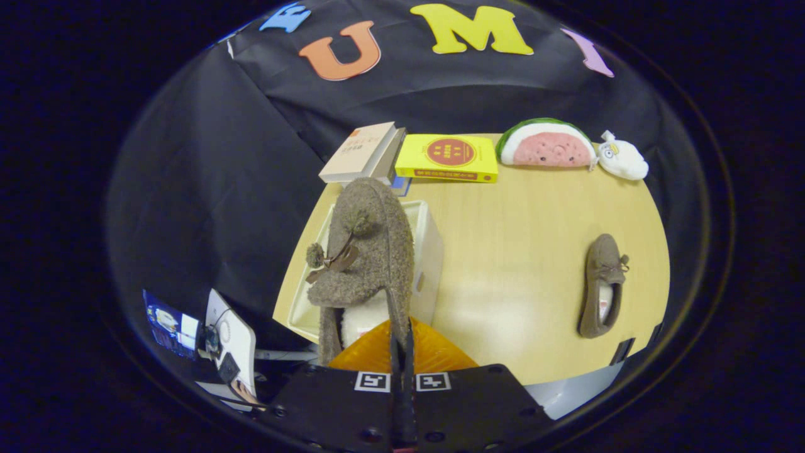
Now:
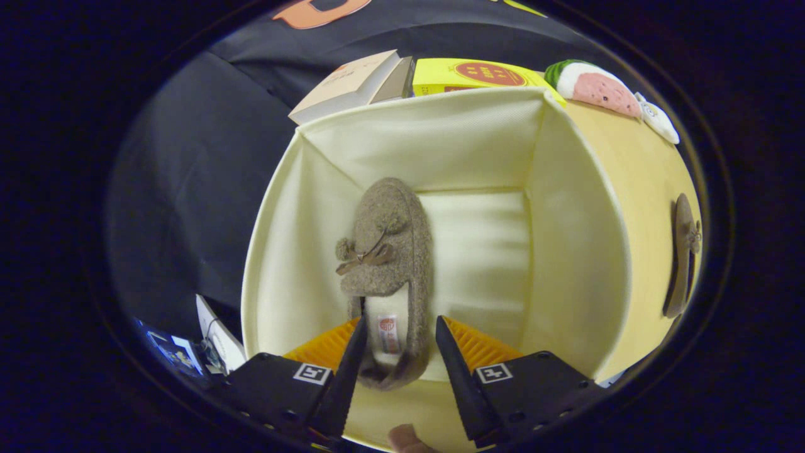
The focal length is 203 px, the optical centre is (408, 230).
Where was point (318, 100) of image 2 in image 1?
[338, 171]
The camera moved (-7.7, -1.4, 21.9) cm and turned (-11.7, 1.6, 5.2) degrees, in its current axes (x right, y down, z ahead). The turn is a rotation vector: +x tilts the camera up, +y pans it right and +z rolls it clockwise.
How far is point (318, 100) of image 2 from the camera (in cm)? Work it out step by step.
Match in image 1: (338, 171)
Lens distortion: too large to triangulate
Depth by eye: about 24.9 cm
